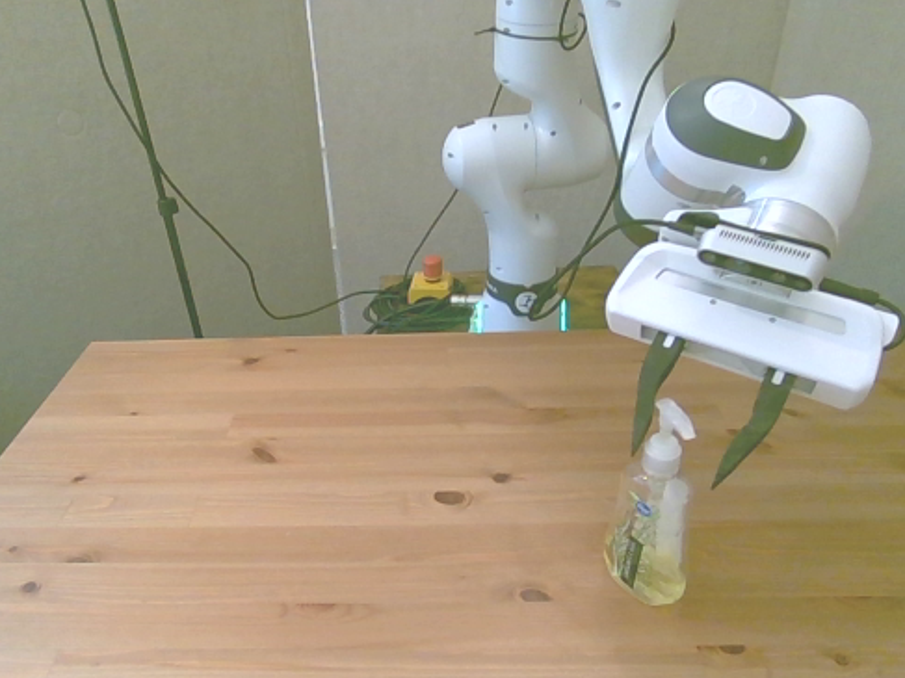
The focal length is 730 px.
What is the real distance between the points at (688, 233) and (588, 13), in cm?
27.8
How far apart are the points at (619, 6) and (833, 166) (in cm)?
25.5
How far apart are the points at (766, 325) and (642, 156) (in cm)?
19.6
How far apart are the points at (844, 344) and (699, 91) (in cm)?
22.7
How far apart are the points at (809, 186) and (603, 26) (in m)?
0.266
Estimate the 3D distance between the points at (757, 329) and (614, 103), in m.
0.305
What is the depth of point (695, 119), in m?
0.574
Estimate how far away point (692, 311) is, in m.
0.567
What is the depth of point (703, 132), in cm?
57.2
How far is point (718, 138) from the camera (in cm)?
56.8
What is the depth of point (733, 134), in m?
0.564
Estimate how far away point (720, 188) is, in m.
0.600
